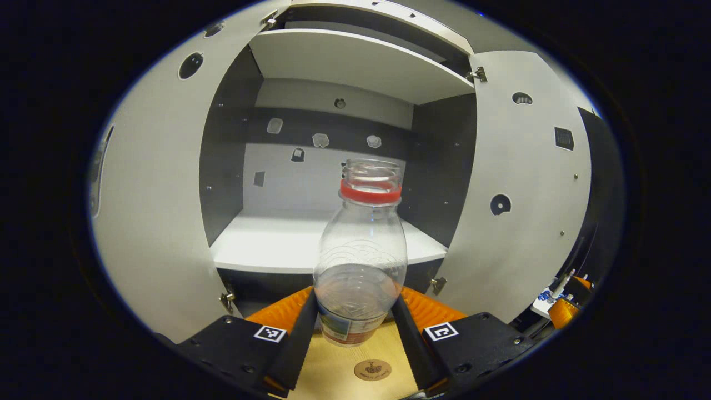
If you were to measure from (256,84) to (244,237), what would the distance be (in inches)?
16.09

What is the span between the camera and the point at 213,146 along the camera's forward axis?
0.195 meters

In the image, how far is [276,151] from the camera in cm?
41.2

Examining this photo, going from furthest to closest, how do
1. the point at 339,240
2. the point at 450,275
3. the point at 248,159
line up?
1. the point at 248,159
2. the point at 450,275
3. the point at 339,240

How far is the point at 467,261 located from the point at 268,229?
1.337 ft

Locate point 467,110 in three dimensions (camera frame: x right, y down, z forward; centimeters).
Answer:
(25.4, -23.6, 28.8)

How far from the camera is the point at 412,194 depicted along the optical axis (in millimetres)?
503

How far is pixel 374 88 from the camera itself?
408 mm

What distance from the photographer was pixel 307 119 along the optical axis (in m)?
0.409

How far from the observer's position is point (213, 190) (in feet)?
0.731

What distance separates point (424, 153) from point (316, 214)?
1.166 ft

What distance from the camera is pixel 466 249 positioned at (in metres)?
0.288

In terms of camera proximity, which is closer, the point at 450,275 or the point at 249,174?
the point at 450,275

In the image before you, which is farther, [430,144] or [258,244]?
[430,144]

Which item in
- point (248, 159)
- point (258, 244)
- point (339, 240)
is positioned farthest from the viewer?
point (248, 159)

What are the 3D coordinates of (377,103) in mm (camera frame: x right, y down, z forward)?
(69, -331, 446)

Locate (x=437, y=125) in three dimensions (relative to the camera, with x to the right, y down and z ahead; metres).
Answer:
(0.219, -0.230, 0.393)

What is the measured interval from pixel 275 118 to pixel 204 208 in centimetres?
32.3

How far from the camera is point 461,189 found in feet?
1.062

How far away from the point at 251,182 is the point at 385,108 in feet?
1.477

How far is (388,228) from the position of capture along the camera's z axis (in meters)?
0.095

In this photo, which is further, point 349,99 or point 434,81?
point 349,99

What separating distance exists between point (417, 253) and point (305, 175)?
0.348 m
